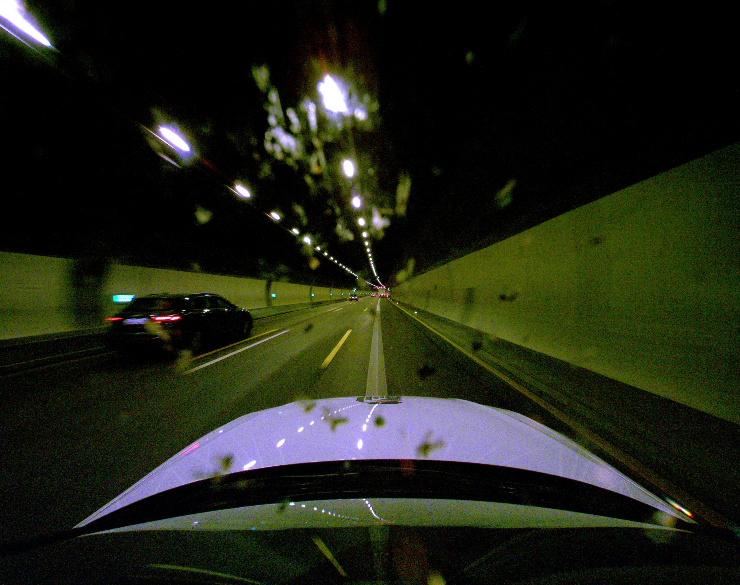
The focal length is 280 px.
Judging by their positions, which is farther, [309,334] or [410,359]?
[309,334]

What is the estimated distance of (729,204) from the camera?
3106mm

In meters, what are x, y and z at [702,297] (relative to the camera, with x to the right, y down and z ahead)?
(4.05, 0.08, 3.43)

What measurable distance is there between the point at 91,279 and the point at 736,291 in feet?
62.7

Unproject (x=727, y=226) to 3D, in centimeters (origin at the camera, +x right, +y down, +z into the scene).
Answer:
(401, -73, 315)

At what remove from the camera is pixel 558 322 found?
19.7 ft

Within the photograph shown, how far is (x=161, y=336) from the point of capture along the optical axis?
233 inches

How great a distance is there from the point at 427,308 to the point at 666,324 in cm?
1730

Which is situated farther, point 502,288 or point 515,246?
point 502,288

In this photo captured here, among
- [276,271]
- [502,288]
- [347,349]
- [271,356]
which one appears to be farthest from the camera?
[276,271]

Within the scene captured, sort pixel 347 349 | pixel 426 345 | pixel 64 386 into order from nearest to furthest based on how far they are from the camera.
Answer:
pixel 64 386
pixel 347 349
pixel 426 345

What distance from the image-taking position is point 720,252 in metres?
3.24

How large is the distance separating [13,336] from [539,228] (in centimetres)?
1691

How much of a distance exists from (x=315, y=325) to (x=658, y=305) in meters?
11.4

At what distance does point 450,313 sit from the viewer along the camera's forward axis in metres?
14.6

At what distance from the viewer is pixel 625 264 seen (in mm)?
4484

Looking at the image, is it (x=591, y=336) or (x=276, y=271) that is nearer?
(x=591, y=336)

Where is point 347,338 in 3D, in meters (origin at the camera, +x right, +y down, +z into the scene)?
(-0.92, 1.59, 9.37)

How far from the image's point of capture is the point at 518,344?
23.4ft

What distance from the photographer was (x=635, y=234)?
4.26 meters

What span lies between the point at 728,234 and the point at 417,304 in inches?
940

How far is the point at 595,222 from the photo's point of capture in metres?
4.98

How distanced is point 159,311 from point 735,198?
9270 mm
